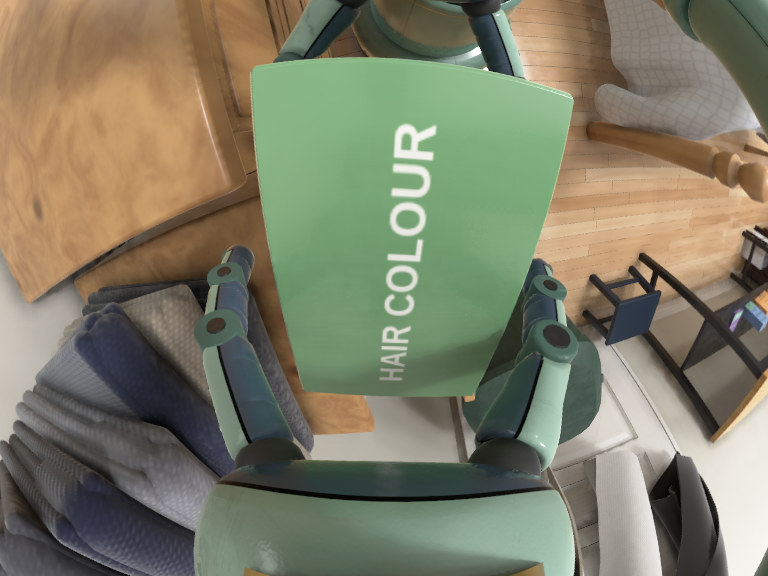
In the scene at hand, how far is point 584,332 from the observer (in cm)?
128.7

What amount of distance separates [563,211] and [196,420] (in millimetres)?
1285

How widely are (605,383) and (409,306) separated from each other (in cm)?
143.4

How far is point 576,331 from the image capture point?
1.719ft

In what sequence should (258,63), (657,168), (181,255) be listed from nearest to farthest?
(258,63) → (181,255) → (657,168)

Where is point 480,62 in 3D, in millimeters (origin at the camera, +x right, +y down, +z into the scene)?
(270, -631, 623)

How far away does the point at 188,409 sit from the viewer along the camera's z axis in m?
0.203

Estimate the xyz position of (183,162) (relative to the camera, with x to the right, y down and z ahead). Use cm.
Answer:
(-12.7, -7.9, 14.4)

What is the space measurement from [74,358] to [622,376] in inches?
64.06

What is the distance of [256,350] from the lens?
0.311 metres

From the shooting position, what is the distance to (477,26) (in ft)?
0.199

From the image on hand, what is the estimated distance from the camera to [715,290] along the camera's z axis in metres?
1.133

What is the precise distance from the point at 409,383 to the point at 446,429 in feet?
3.820

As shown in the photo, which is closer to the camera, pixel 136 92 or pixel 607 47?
pixel 136 92

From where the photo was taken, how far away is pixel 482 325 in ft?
0.218

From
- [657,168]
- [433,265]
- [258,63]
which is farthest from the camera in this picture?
[657,168]

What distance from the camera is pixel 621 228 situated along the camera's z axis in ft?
3.400

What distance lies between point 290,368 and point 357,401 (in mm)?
118

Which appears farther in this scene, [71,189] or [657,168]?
[657,168]

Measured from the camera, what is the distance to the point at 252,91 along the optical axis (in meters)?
0.036

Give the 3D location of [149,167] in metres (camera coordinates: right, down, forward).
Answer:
(-0.159, -0.082, 0.143)

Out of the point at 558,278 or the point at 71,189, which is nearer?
the point at 71,189

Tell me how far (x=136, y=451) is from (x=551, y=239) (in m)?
1.334
